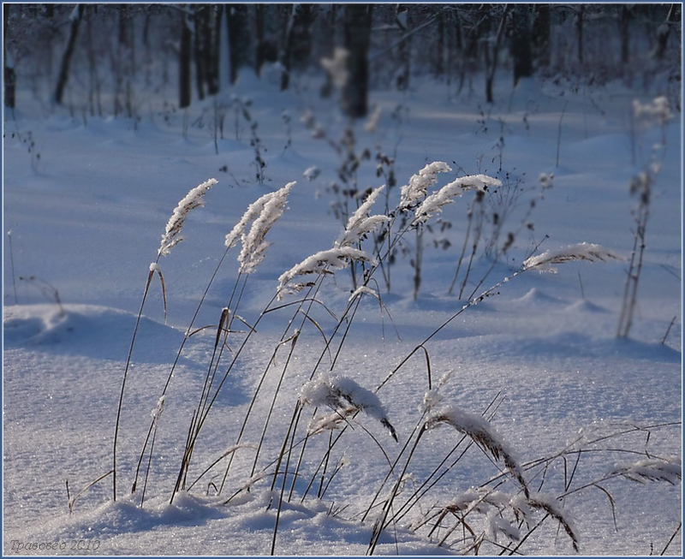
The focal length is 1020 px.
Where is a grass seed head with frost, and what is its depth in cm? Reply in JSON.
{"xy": [479, 437], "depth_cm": 185.9}
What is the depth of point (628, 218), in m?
2.464
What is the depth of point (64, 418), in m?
2.644
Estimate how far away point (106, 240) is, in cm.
257.7
